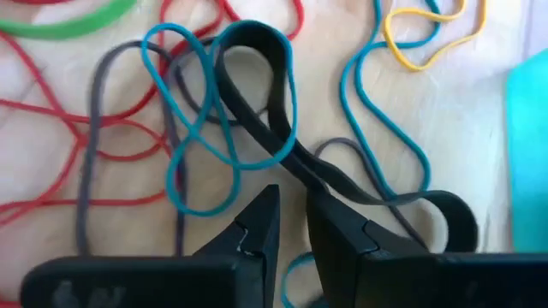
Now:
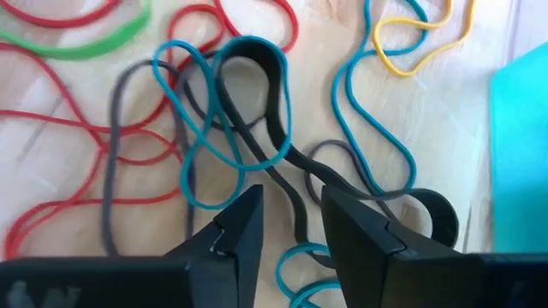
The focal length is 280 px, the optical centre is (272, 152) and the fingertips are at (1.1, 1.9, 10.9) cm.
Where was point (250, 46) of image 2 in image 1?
[252, 32]
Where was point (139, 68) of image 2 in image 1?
[124, 49]
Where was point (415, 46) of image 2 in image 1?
[428, 39]
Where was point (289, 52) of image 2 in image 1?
[295, 40]
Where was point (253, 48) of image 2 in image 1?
[255, 34]
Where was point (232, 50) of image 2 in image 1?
[232, 35]
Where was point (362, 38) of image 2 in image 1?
[372, 28]
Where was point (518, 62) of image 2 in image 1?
[532, 62]
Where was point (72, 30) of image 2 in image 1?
[49, 6]
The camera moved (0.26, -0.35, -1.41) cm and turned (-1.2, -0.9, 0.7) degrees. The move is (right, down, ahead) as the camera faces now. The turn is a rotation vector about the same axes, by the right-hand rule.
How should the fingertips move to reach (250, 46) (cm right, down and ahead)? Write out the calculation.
Same point in image 1: (252, 32)
Lens distortion: small
Without the rotation = (252, 32) rotated by (1.2, 0.9, -0.7) degrees = (255, 25)
Shift in y = 25 - 46 = -21 px
Pixels from centre = 25 - 152 = -127 px
Depth = (focal length · move down - pixels from centre · move ahead) / shift = (280 · (-0.35) - (-127) · (-1.41)) / (-21) = (-98 - 179.07) / (-21) = -277.07 / (-21) = 13.2 cm
Right of the camera = (x - centre x) · depth / focal length = (250 - 272) · 13.2 / 280 = -1.0 cm
Down from the camera = (y - centre y) · depth / focal length = (46 - 152) · 13.2 / 280 = -5.0 cm
Offset = (right, down, depth) - fingertips = (-1.0, -5.0, 13.2) - (1.1, 1.9, 10.9) = (-2.1, -6.9, 2.3) cm
If I closed now, would that point be between the fingertips? no
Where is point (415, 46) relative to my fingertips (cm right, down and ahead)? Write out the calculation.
Same point in image 1: (428, 39)
Lens distortion: small
Without the rotation = (428, 39) rotated by (1.2, 0.9, -0.7) degrees = (434, 29)
Shift in x = 434 - 415 = 19 px
Pixels from centre = 434 - 272 = 162 px
Depth = (focal length · move right - pixels from centre · move ahead) / shift = (280 · 0.26 - 162 · (-1.41)) / 19 = (72.8 - (-228.42)) / 19 = 301.22 / 19 = 15.9 cm
Right of the camera ≈ 8.3 cm
Down from the camera ≈ -6.1 cm
Offset = (right, down, depth) - fingertips = (8.3, -6.1, 15.9) - (1.1, 1.9, 10.9) = (7.2, -8.0, 5.0) cm
If I closed now, would that point be between the fingertips? no
